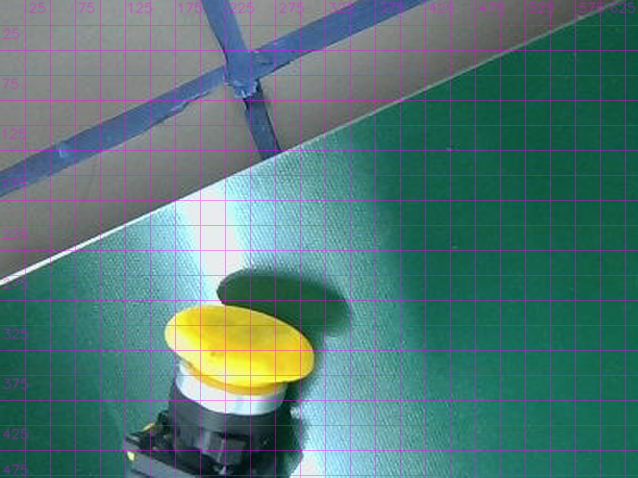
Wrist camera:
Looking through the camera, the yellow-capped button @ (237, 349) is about 0.202 meters away.
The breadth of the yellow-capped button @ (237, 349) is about 0.023 meters.
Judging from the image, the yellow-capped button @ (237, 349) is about 0.041 meters long.
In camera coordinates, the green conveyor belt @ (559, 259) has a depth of 0.202 meters.
